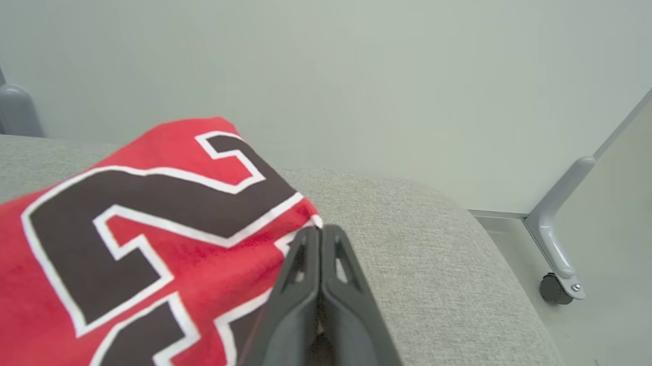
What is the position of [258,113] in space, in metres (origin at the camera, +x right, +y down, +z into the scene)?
(-0.100, -0.103, 0.548)

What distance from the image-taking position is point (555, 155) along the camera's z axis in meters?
0.714

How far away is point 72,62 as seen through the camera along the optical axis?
17.80 inches

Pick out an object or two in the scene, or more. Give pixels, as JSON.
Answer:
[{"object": "caster", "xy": [556, 291]}]

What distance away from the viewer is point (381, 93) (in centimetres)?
56.1

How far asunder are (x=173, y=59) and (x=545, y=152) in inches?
25.80

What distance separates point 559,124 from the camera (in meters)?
0.661

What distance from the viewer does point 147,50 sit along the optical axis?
0.461 m

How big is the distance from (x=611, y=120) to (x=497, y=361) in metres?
0.682

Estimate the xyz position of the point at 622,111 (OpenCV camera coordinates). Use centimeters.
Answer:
(51.7, -12.5, 66.0)

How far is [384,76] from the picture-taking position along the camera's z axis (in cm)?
54.3

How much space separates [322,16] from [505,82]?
0.305m

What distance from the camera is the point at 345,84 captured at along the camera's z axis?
0.540 metres

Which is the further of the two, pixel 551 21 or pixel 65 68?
pixel 551 21

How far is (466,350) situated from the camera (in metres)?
0.180

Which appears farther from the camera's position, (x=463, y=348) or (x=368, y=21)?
(x=368, y=21)

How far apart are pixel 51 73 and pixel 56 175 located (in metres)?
0.320

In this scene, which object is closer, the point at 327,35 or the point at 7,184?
the point at 7,184
